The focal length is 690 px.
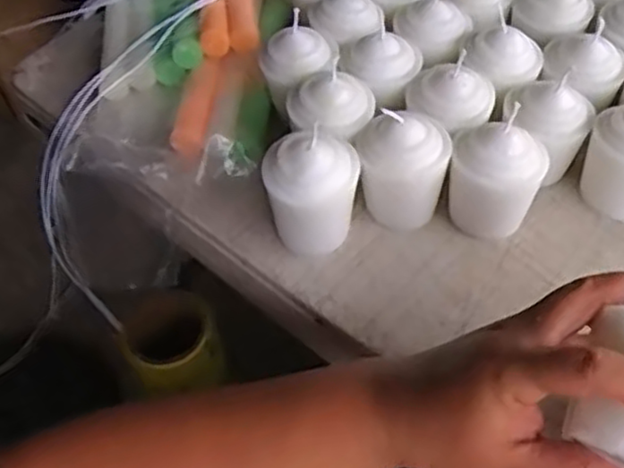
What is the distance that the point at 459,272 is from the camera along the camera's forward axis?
434 mm

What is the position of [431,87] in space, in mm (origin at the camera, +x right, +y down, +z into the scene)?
(79, -97, 451)

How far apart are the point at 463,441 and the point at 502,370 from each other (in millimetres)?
36

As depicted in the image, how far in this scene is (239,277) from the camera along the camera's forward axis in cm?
45.9

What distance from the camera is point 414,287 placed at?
1.413 ft

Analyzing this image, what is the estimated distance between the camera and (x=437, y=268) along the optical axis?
0.438 meters

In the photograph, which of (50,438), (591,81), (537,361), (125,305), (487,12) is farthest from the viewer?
(125,305)

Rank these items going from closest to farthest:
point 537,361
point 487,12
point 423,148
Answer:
point 537,361, point 423,148, point 487,12

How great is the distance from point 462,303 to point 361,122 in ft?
0.428

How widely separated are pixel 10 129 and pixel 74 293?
472mm

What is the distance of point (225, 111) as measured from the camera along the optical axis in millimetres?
524

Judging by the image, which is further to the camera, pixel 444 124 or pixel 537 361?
pixel 444 124

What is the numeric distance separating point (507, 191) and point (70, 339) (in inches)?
38.44

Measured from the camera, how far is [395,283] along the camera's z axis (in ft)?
1.425

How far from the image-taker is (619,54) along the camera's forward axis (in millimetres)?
471

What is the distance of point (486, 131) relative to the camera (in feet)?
1.390

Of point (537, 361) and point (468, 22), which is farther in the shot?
point (468, 22)

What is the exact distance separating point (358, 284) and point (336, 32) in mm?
194

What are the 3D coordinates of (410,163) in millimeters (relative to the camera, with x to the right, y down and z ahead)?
(59, -43, 411)

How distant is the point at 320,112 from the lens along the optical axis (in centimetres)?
43.8

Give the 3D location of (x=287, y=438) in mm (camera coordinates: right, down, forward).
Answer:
(-11, 95, 331)

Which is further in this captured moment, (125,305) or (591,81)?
(125,305)

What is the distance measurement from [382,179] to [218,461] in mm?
186
